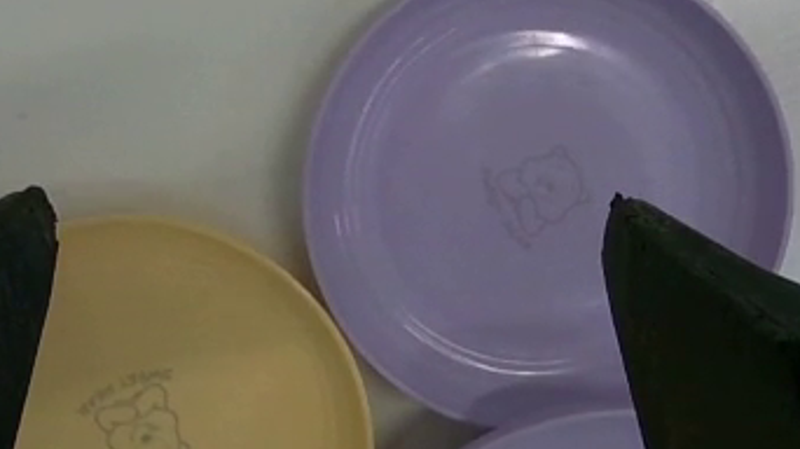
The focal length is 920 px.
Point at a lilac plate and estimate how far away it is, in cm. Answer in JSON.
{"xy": [536, 85], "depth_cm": 38.4}
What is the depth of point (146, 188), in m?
0.389
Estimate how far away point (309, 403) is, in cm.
39.2
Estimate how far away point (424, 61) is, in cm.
38.0
